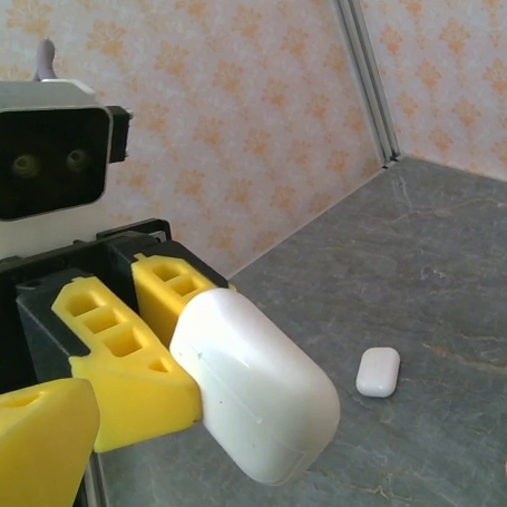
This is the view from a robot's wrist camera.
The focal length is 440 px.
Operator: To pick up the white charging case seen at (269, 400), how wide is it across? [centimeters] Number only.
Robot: 3.8
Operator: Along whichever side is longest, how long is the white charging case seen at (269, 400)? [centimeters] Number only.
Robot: 5.8
